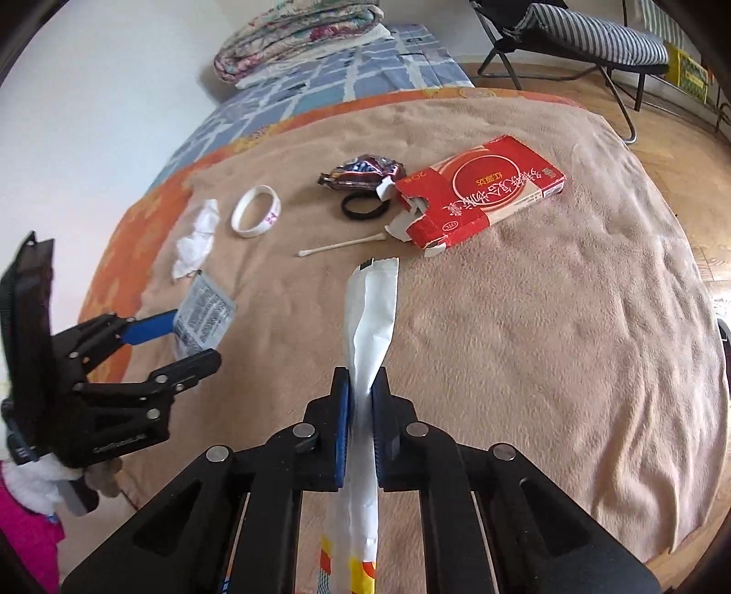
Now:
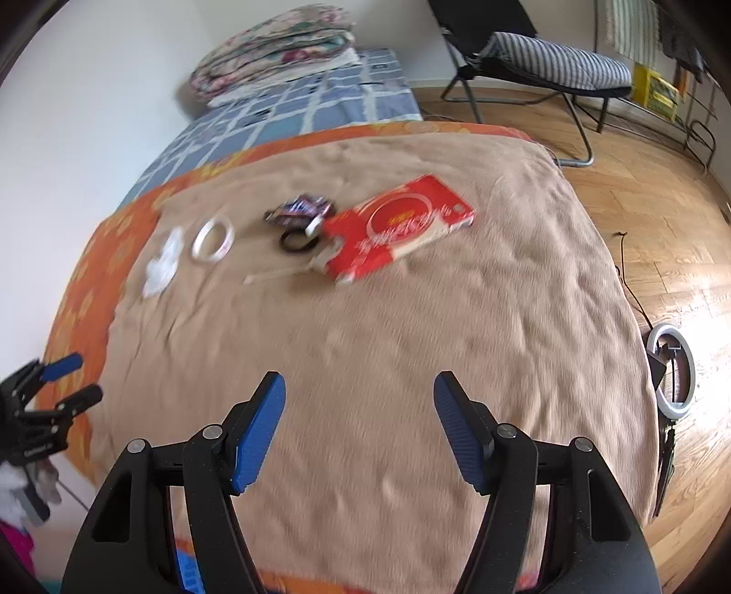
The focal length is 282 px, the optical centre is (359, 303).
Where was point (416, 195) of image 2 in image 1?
[500, 156]
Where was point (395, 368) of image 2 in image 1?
[500, 360]
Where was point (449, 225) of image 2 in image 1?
[542, 189]
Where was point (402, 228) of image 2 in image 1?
[494, 190]
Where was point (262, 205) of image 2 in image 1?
[311, 170]
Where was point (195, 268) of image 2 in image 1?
[235, 243]
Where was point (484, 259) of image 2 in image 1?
[579, 231]
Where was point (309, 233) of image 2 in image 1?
[381, 195]
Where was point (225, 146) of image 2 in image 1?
[259, 120]
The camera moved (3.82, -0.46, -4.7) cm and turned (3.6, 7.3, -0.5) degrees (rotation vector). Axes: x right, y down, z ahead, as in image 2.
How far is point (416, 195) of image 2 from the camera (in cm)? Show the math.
Match in image 1: (500, 156)
Lens distortion: too large to triangulate
Depth by eye ≈ 26.4 cm
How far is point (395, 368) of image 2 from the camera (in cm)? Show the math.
Match in image 1: (500, 360)
Lens distortion: too large to triangulate
Depth by eye ≈ 20.7 cm
